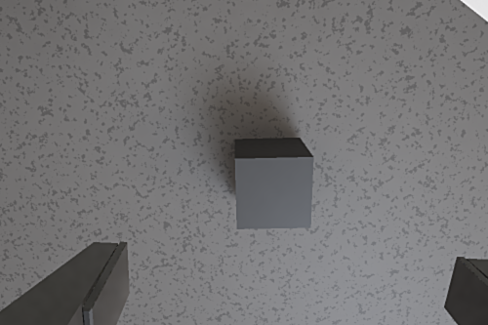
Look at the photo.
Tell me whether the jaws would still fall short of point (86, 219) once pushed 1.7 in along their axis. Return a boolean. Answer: true
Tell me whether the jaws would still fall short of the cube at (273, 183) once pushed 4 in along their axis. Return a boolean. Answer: false
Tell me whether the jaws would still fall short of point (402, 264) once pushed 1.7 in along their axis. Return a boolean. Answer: true
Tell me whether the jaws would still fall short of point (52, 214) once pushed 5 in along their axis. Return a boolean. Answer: false
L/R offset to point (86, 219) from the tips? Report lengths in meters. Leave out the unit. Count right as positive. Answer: -0.101
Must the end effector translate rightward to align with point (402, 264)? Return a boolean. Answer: true
